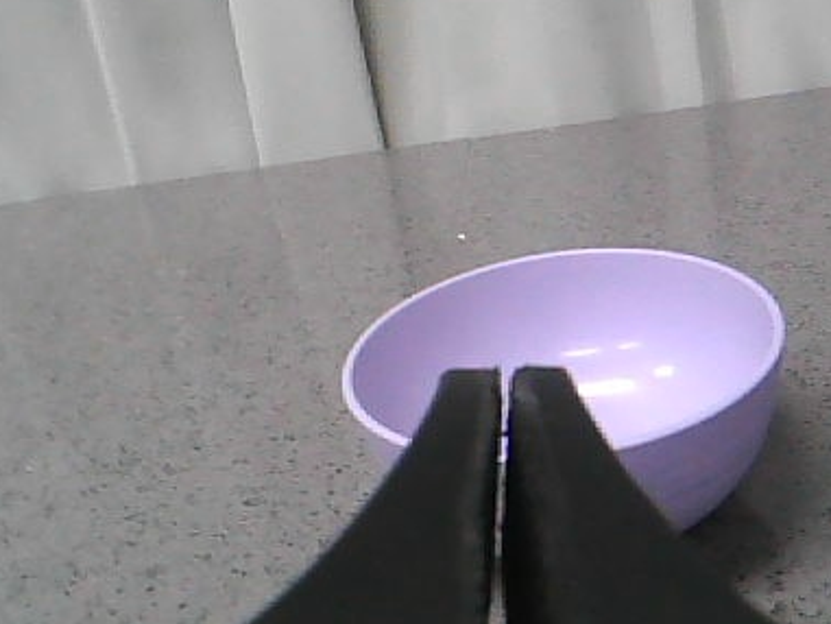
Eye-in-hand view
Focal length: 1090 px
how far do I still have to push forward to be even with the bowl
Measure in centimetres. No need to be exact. 23 centimeters.
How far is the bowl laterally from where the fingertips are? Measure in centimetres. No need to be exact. 6 centimeters right.
